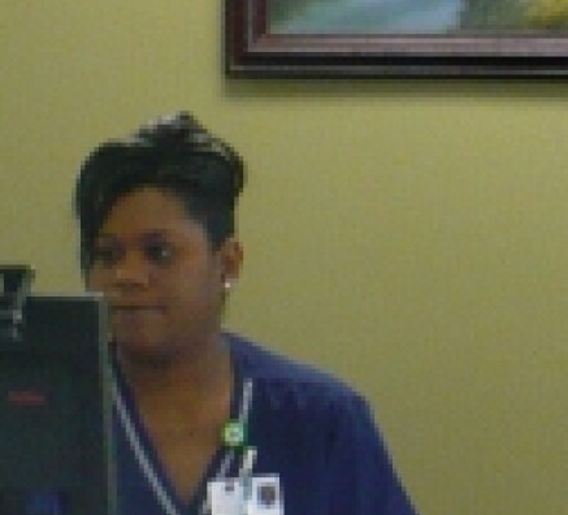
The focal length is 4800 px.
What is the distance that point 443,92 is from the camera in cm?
923

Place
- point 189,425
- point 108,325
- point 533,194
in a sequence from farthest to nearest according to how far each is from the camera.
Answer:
1. point 533,194
2. point 189,425
3. point 108,325

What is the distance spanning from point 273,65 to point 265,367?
125 cm

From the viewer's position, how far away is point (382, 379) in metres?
9.37

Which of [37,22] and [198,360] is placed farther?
[37,22]

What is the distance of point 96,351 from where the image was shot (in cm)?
568

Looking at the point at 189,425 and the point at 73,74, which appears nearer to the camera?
the point at 189,425

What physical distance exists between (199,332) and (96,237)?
0.99 ft

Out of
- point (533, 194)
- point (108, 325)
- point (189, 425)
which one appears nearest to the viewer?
point (108, 325)

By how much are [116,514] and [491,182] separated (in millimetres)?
3668

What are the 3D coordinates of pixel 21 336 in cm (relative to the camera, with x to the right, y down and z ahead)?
(-31, 9, 569)

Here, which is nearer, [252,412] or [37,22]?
[252,412]

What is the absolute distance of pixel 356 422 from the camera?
25.9ft

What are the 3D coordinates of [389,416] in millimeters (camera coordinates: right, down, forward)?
(206, 312, 9389)

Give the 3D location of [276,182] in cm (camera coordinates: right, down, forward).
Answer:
(-2, -14, 931)

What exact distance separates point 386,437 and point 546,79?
779 mm

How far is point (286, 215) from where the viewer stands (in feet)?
30.6

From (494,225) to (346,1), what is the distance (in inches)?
20.6

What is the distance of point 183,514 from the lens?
7620 mm

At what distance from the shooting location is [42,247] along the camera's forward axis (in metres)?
9.40

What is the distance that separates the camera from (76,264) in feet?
30.5

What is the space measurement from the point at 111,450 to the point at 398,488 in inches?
91.5

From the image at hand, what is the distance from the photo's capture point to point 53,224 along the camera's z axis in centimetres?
945
